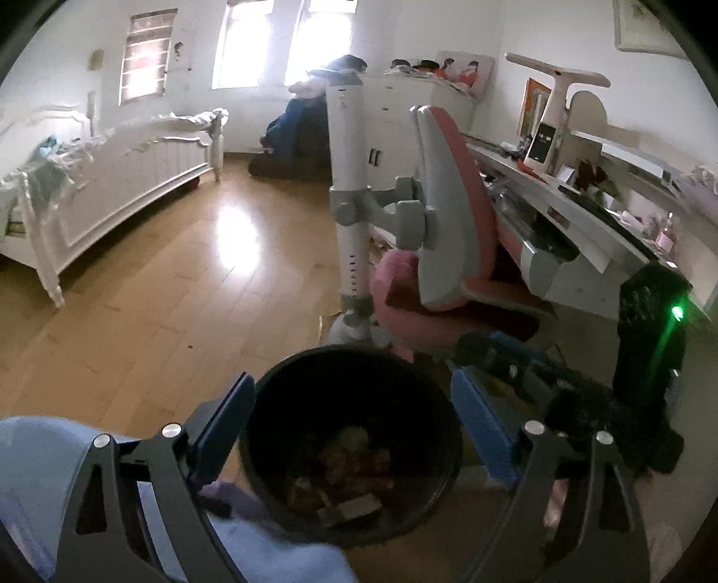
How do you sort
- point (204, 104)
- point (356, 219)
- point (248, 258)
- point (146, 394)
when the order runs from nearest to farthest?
1. point (356, 219)
2. point (146, 394)
3. point (248, 258)
4. point (204, 104)

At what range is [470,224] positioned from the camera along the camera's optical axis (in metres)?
0.40

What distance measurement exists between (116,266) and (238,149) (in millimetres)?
2539

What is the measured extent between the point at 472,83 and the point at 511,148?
151.1 cm

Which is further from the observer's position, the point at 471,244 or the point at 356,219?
the point at 356,219

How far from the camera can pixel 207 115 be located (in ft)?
5.66

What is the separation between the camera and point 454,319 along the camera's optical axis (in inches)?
21.17

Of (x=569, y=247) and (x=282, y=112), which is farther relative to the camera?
(x=282, y=112)

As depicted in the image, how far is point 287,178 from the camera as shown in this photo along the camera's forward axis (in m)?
2.42

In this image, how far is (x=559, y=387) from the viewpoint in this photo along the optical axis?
0.10 metres

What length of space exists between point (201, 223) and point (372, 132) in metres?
1.54

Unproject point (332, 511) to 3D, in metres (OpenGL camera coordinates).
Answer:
(-0.039, -0.397, -0.402)

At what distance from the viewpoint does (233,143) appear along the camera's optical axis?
9.531 ft

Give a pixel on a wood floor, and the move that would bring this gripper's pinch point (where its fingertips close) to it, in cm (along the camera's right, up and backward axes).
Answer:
(134, 314), offset (-93.3, -3.4, -77.6)

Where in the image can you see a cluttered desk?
[583,215]

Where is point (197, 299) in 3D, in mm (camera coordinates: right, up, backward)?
(-669, -8, -1057)

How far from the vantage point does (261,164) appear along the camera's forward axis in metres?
2.37

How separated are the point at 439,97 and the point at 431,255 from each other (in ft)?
5.82

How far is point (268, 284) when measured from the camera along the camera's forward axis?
122.2cm
